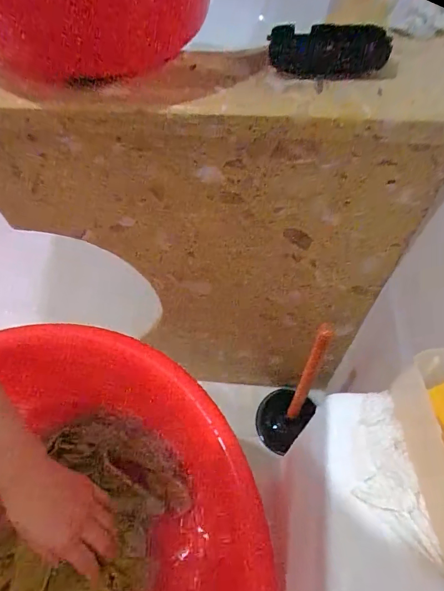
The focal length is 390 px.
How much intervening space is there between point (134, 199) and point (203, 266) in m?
0.161

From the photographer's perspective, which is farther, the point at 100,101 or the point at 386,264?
the point at 386,264

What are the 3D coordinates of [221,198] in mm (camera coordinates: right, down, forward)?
(-1, -122, 492)

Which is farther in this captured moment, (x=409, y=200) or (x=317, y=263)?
(x=317, y=263)

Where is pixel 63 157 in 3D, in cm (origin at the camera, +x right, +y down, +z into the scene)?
(-18.5, -16.2, 46.0)

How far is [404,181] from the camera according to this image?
427 mm

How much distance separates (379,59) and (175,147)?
0.213m

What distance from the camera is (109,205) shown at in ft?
1.737

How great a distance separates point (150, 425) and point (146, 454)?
3.6 cm

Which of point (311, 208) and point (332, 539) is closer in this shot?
point (332, 539)

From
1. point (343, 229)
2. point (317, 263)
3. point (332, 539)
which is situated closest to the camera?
point (332, 539)

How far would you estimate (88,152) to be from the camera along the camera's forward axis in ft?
1.465

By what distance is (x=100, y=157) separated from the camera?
45.2cm

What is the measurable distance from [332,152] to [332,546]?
34.5cm

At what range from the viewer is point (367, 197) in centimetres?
45.7

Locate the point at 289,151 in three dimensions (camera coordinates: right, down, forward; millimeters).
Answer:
(70, -149, 407)

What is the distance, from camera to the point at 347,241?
0.530 m

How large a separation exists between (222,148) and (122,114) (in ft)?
0.342

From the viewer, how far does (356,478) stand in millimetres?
260

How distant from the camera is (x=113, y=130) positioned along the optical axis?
1.343 ft

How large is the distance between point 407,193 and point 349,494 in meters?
0.332

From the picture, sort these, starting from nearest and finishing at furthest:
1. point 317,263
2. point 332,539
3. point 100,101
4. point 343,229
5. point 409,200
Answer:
point 332,539 → point 100,101 → point 409,200 → point 343,229 → point 317,263

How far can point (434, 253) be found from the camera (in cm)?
51.5
